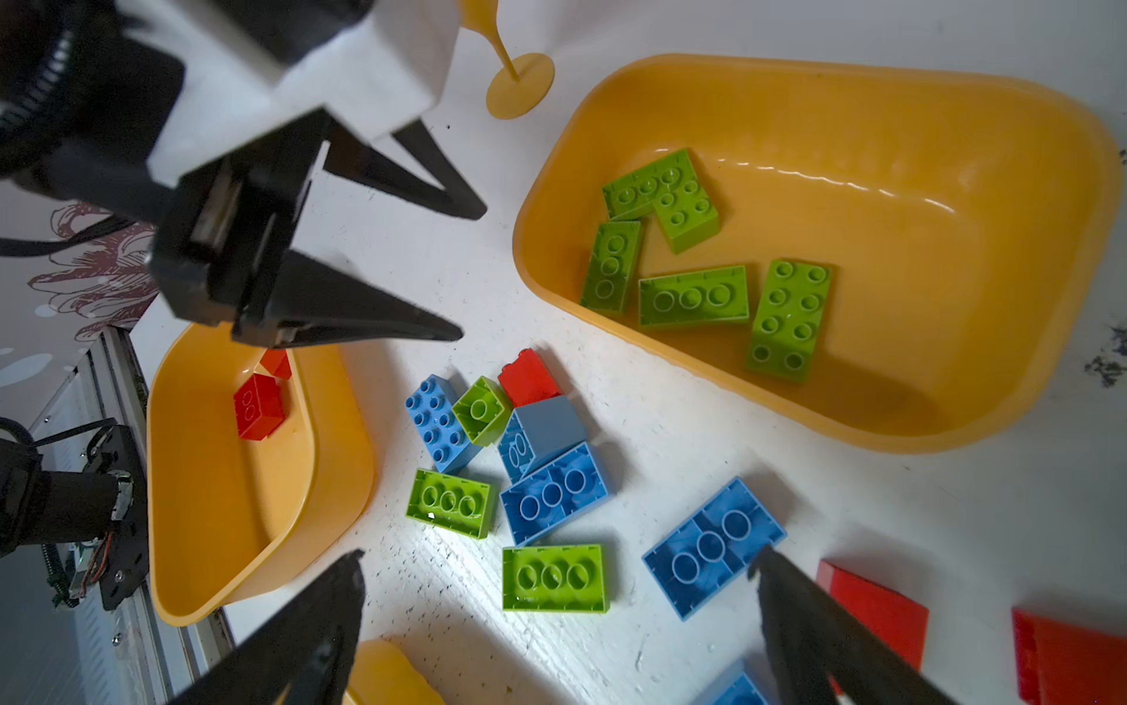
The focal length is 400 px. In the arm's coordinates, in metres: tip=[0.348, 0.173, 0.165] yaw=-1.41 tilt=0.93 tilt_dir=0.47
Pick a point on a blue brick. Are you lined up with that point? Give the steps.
Blue brick: at (698, 559)
Going straight down, the gripper lands at: (653, 546)
Offset right in the image ≈ 0.021 m
Offset up in the image ≈ -0.005 m
Image right, in the arm's axes = (cos(yaw), sin(yaw)) = (cos(-1.41), sin(-1.41)) = (0.160, -0.987)
Image up, in the arm's axes = (-sin(yaw), cos(yaw)) = (0.987, 0.160)
Move = offset right × image right + offset up × image up = 0.021 × (0.160, -0.987) + (-0.005) × (0.987, 0.160) = (-0.002, -0.022) m
Target = tip + move = (0.348, 0.173) + (-0.002, -0.022) = (0.346, 0.151) m
Length of the move = √((-0.002)² + (-0.022)²) = 0.022 m
Lined up (within 0.02 m)? 0.022 ≥ 0.02, so no
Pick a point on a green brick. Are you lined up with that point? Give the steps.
Green brick: at (553, 576)
Going straight down, the gripper lands at: (653, 546)
Offset right in the image ≈ -0.063 m
Offset up in the image ≈ -0.016 m
Image right, in the arm's axes = (cos(yaw), sin(yaw)) = (cos(-1.41), sin(-1.41)) = (0.160, -0.987)
Image up, in the arm's axes = (-sin(yaw), cos(yaw)) = (0.987, 0.160)
Move = offset right × image right + offset up × image up = -0.063 × (0.160, -0.987) + (-0.016) × (0.987, 0.160) = (-0.026, 0.060) m
Target = tip + move = (0.348, 0.173) + (-0.026, 0.060) = (0.322, 0.233) m
Length of the move = √((-0.026)² + 0.060²) = 0.065 m
Lined up (within 0.02 m)? 0.065 ≥ 0.02, so no
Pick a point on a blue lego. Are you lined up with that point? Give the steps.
Blue lego: at (546, 429)
Going straight down, the gripper lands at: (653, 546)
Offset right in the image ≈ -0.057 m
Offset up in the image ≈ 0.060 m
Image right, in the arm's axes = (cos(yaw), sin(yaw)) = (cos(-1.41), sin(-1.41)) = (0.160, -0.987)
Image up, in the arm's axes = (-sin(yaw), cos(yaw)) = (0.987, 0.160)
Move = offset right × image right + offset up × image up = -0.057 × (0.160, -0.987) + 0.060 × (0.987, 0.160) = (0.050, 0.066) m
Target = tip + move = (0.348, 0.173) + (0.050, 0.066) = (0.398, 0.239) m
Length of the move = √(0.050² + 0.066²) = 0.083 m
Lined up (within 0.02 m)? 0.083 ≥ 0.02, so no
